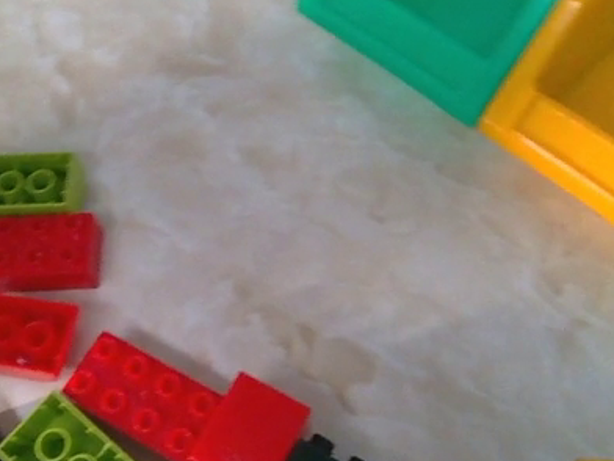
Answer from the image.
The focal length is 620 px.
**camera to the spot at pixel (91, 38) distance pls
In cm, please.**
36.8 centimeters or so.

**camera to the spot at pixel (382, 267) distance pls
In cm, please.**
29.5 centimeters or so.

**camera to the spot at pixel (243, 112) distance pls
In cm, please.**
34.1 centimeters or so.

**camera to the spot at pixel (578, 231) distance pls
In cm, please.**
30.6 centimeters or so.

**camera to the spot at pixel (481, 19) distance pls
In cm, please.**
36.9 centimeters or so.

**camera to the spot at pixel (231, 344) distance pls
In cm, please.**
27.6 centimeters or so.

